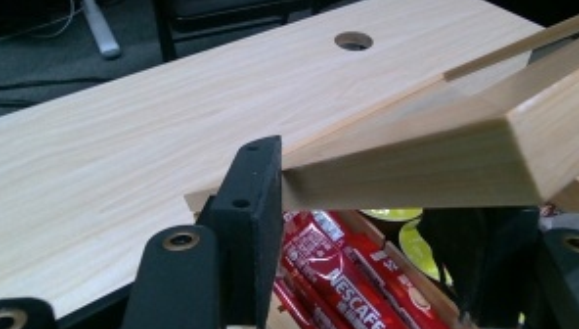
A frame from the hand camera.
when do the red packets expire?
Can't tell from the photo
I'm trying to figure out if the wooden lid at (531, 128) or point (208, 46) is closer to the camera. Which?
the wooden lid at (531, 128)
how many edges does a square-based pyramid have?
Eight edges
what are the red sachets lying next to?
They're next to some yellow-green items.
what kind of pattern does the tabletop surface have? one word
Woodgrain
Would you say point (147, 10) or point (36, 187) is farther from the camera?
point (147, 10)
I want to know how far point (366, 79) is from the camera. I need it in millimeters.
480 mm
